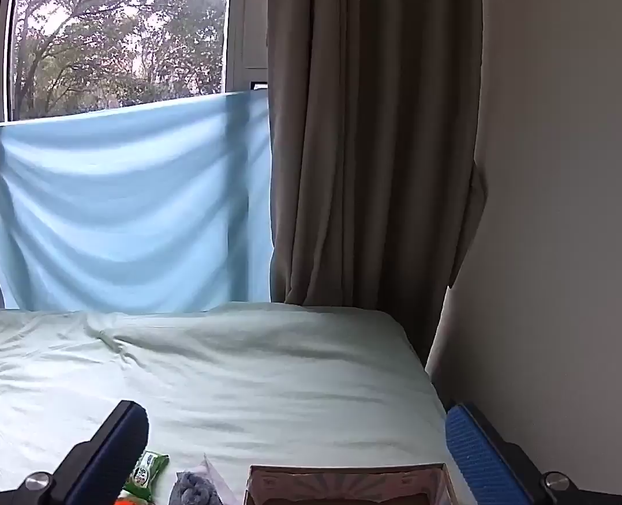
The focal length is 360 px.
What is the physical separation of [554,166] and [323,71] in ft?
1.785

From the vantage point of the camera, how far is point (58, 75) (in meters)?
0.867

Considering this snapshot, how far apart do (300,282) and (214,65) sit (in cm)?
71.7

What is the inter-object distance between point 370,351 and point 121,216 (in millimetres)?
882

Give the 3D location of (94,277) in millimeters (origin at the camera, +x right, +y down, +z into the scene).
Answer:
(-781, 68, 1111)

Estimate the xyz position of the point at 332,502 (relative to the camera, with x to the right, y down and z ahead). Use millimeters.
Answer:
(41, 409, 479)

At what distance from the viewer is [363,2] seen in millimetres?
737

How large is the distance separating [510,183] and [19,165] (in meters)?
1.504

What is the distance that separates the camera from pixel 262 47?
0.917 meters

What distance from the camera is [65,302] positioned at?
3.662 feet

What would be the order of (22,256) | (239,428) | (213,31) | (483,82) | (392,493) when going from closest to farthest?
(392,493) < (239,428) < (483,82) < (213,31) < (22,256)

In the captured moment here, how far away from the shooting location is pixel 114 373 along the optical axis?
28.55 inches

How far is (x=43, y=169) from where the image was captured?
933 mm

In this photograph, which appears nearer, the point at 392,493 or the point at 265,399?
the point at 392,493

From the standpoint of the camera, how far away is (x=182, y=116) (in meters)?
0.967

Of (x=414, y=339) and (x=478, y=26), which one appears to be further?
(x=414, y=339)

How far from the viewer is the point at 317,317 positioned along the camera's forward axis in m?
0.915

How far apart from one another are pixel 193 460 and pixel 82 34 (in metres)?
1.290

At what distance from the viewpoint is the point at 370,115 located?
866 millimetres

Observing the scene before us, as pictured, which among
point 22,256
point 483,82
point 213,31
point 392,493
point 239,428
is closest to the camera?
point 392,493

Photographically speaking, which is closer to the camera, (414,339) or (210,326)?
(210,326)

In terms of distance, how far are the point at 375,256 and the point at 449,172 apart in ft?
1.063

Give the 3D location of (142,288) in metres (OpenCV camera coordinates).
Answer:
(-0.596, 0.115, 1.157)
